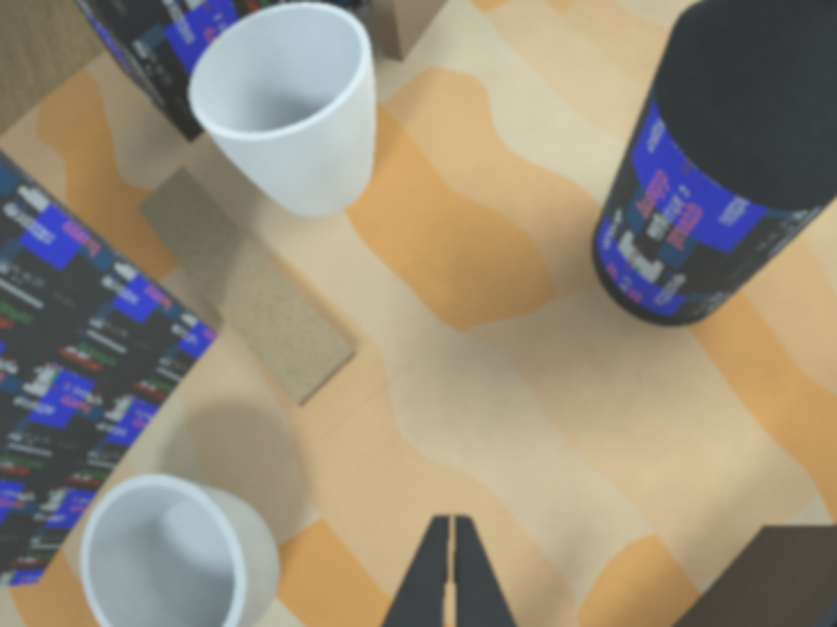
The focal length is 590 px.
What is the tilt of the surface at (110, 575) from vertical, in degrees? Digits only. 4
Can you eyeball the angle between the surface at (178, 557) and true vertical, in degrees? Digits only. 90
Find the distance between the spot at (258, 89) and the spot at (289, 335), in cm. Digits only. 11.3
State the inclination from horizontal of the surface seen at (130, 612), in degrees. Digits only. 86
